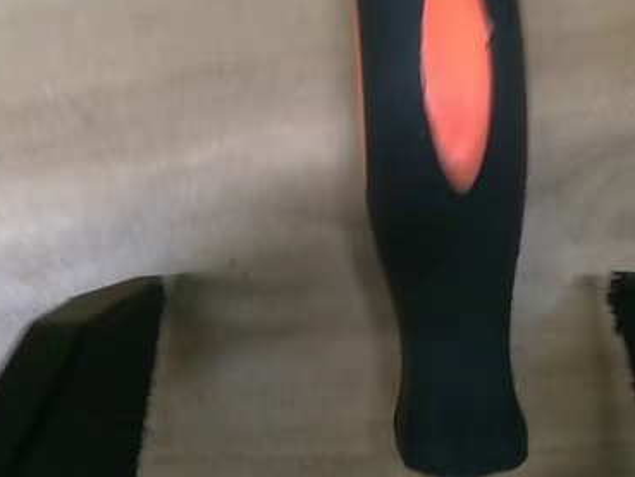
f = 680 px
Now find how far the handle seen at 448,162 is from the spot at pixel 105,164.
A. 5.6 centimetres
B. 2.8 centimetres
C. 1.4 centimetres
A.

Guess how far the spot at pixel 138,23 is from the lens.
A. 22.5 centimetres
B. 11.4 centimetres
B.

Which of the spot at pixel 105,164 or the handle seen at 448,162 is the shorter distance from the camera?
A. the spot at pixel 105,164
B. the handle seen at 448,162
B.

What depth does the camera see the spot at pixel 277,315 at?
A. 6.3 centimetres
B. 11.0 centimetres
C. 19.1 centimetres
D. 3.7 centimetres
B.

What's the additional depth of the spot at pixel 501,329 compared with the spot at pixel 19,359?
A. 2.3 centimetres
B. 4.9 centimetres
A.

